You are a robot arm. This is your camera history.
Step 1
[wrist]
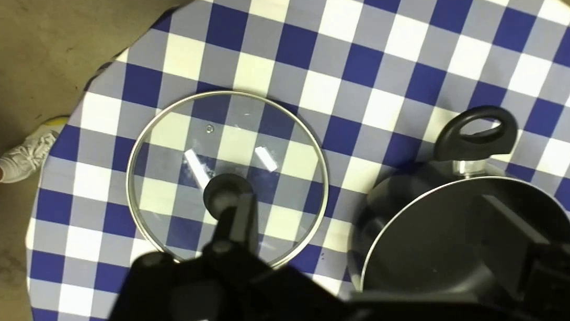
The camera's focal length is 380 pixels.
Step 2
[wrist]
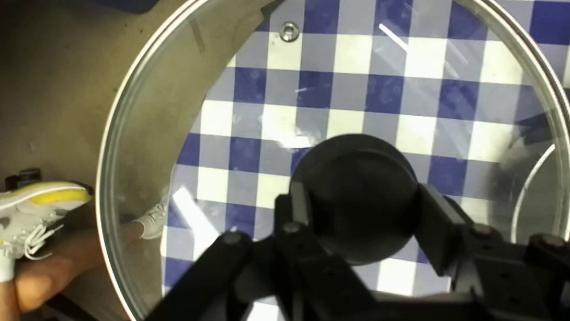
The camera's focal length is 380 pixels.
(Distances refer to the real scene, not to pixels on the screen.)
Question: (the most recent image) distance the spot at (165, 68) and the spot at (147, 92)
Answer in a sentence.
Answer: The real-world distance between the spot at (165, 68) and the spot at (147, 92) is approximately 0.6 inches.

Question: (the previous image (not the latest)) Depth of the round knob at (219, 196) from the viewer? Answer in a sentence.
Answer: Relative to the camera, the round knob at (219, 196) sits at a depth of 16.7 inches.

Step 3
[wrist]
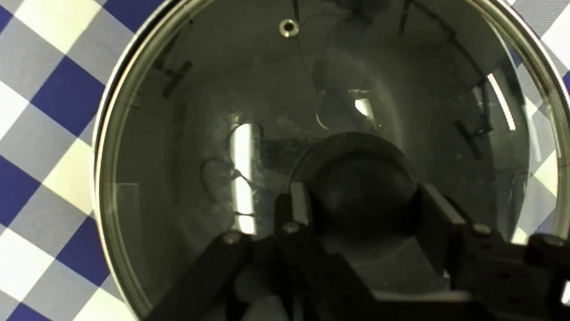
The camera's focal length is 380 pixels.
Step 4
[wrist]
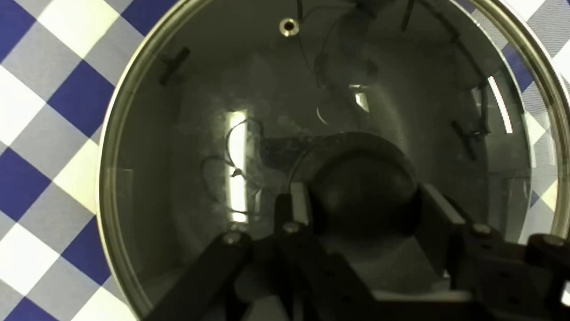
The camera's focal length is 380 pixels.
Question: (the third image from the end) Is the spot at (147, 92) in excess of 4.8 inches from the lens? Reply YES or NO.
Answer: YES

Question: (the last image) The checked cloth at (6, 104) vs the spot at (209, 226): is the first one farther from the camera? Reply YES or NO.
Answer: YES

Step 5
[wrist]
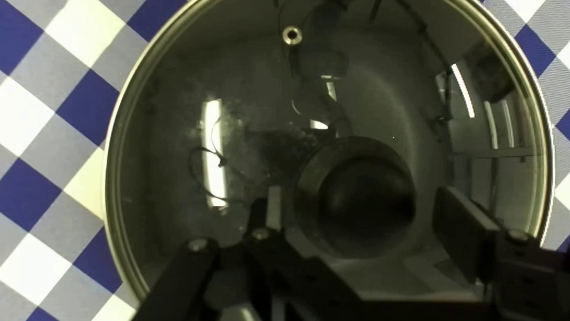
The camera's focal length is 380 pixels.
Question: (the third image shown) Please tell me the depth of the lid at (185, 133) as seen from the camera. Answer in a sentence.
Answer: The lid at (185, 133) has a depth from the camera of 8.1 inches.

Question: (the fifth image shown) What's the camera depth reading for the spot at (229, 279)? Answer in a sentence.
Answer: The camera's distance to the spot at (229, 279) comes out to 4.4 inches.

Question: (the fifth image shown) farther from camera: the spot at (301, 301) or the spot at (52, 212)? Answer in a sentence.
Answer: Given the spot at (301, 301) and the spot at (52, 212), the farther one from the lens is the spot at (52, 212).

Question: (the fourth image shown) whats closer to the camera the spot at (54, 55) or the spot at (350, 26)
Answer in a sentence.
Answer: From the camera's viewpoint, the closer of the spot at (54, 55) and the spot at (350, 26) is the spot at (350, 26).

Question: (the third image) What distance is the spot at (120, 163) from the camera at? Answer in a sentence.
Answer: The camera is separated from the spot at (120, 163) by 8.0 inches.

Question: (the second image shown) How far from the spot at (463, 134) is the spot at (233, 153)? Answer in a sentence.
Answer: Between the spot at (233, 153) and the spot at (463, 134), the distance is 10.9 inches.

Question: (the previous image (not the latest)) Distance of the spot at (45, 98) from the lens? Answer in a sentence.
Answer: The spot at (45, 98) appears at a camera distance of 11.5 inches.

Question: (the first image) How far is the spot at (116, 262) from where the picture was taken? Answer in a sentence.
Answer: The camera's distance to the spot at (116, 262) comes out to 19.8 inches.

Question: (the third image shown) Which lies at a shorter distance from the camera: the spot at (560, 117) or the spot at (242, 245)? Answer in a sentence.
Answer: Looking at the spot at (560, 117) and the spot at (242, 245), what sits nearer the lens is the spot at (242, 245).

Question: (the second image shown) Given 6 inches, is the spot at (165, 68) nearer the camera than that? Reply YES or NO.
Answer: NO

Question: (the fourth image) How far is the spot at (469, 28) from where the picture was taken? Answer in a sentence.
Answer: As far as I can tell, the spot at (469, 28) is 7.8 inches from the camera.

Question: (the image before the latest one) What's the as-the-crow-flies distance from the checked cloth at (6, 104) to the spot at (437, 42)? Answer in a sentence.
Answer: A straight line from the checked cloth at (6, 104) to the spot at (437, 42) would be 11.9 inches long.

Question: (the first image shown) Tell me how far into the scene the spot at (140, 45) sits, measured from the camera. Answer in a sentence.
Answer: The spot at (140, 45) appears at a camera distance of 16.9 inches.

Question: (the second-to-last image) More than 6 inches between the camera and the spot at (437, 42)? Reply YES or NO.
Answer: YES

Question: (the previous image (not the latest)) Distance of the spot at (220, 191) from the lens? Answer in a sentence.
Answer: The spot at (220, 191) is at a depth of 8.2 inches.

